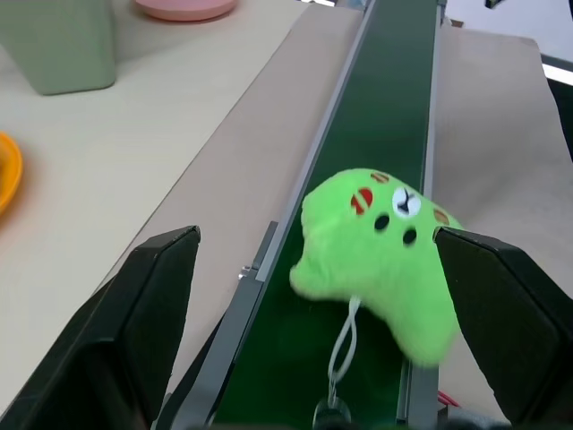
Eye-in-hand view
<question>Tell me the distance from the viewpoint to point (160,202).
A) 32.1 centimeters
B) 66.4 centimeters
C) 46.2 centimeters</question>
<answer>A</answer>
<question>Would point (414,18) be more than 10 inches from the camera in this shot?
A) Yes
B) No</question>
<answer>A</answer>
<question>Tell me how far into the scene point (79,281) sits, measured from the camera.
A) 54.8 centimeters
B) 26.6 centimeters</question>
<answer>B</answer>
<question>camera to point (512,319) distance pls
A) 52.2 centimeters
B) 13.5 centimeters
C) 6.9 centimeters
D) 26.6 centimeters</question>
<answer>C</answer>
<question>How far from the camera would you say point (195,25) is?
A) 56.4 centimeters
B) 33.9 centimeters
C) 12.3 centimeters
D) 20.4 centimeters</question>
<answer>A</answer>
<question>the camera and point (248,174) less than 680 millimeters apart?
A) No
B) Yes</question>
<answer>B</answer>
